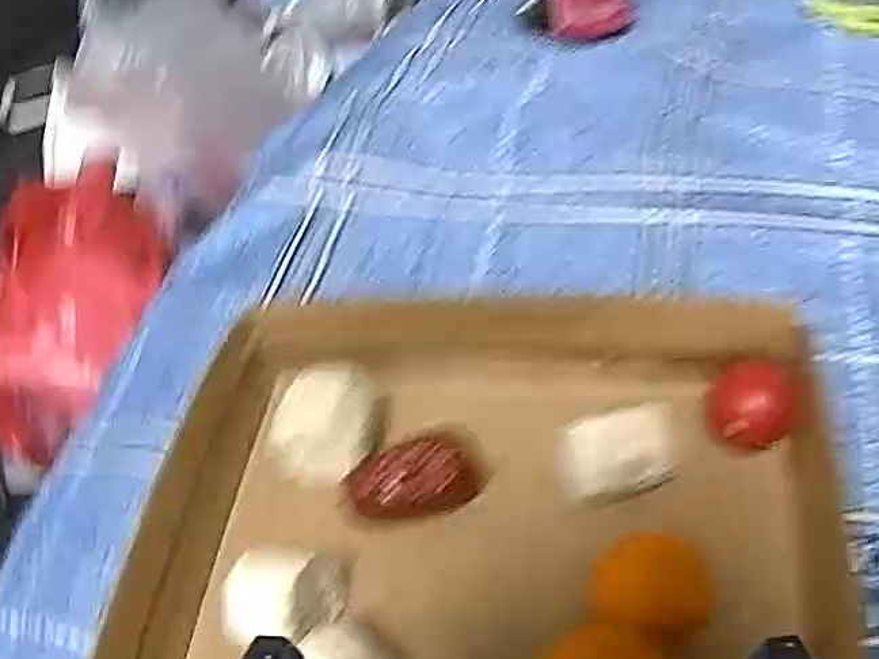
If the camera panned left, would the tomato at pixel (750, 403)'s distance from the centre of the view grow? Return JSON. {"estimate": "yes"}
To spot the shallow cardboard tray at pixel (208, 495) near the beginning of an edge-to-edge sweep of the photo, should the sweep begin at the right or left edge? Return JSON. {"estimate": "left"}
